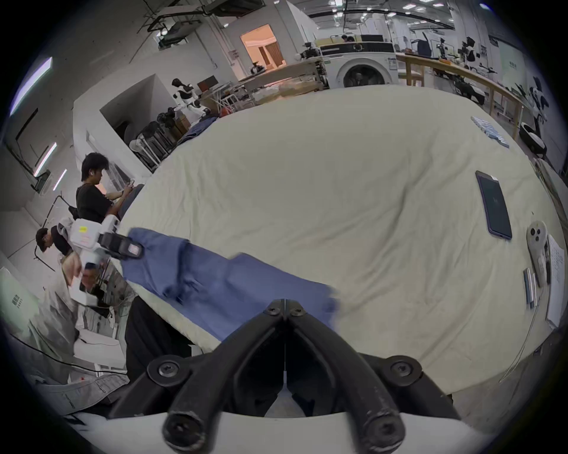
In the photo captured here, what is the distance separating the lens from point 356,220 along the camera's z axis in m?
0.260

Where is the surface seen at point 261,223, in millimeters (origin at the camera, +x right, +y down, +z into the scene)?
(-45, -6, 325)

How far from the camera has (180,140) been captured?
97.6 centimetres

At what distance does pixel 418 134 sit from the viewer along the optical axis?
312mm

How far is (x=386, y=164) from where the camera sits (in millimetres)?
298

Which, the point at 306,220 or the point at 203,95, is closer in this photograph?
the point at 306,220

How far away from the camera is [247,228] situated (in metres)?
0.331

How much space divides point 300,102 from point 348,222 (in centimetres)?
74.6

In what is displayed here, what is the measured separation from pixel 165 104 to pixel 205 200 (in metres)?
5.530

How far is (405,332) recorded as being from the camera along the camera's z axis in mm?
150

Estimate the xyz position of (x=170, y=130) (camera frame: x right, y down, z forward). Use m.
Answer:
(-3.198, -2.724, 3.531)

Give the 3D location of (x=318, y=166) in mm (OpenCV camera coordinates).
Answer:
(77, -137, 360)

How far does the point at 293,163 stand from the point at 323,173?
0.091 meters

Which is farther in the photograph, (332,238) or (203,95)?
(203,95)

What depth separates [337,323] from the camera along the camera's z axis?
193 millimetres

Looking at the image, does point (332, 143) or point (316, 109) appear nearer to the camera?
point (332, 143)

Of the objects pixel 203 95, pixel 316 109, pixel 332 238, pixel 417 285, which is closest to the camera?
pixel 417 285

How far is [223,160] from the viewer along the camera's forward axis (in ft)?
1.774

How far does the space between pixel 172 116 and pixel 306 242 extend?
5167mm

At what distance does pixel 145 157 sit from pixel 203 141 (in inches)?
165.87

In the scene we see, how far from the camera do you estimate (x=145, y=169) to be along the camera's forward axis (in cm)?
307.8

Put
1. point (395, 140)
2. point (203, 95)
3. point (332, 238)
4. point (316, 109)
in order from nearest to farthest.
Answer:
point (332, 238) < point (395, 140) < point (316, 109) < point (203, 95)

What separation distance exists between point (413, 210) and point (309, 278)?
208mm
